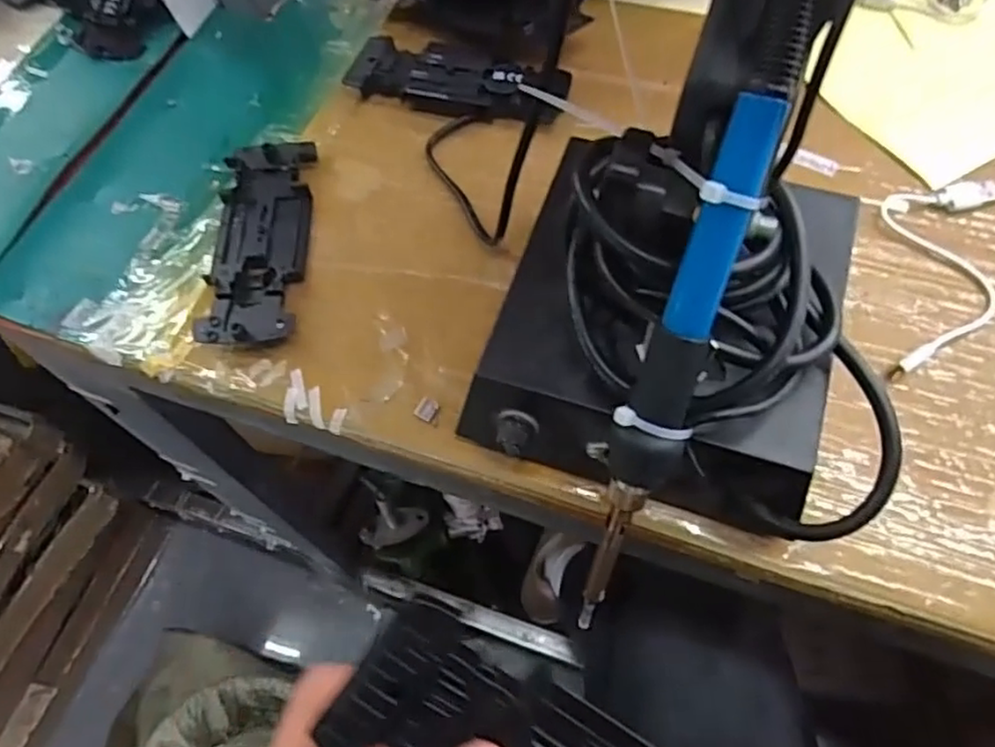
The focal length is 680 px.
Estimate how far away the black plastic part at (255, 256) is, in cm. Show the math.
Edge pixels: (279, 142), (240, 345)
Physical span ≈ 10.4 cm
Apparent span = √((279 - 240)² + (345 - 142)²) = 207 px
Depth = focal length · physical span / apparent span = 680 · 10.4 / 207 = 34.2 cm
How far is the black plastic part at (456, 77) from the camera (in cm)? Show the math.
Edge pixels: (359, 52), (566, 97)
Physical span ≈ 12.1 cm
Apparent span = √((566 - 359)² + (97 - 52)²) = 212 px
Depth = focal length · physical span / apparent span = 680 · 12.1 / 212 = 38.8 cm
